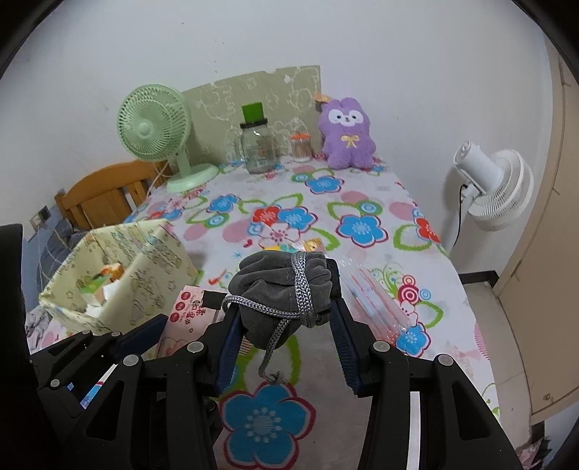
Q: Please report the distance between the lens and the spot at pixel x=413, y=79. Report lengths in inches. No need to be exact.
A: 17 inches
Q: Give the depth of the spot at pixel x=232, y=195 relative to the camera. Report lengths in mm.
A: 482 millimeters
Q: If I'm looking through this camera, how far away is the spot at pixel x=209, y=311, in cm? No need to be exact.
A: 15 centimeters
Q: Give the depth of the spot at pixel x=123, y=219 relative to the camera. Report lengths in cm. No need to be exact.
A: 85 centimeters
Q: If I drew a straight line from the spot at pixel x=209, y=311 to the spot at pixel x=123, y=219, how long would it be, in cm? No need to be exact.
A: 103 centimeters
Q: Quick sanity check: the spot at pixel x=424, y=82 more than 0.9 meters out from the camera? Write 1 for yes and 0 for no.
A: 0
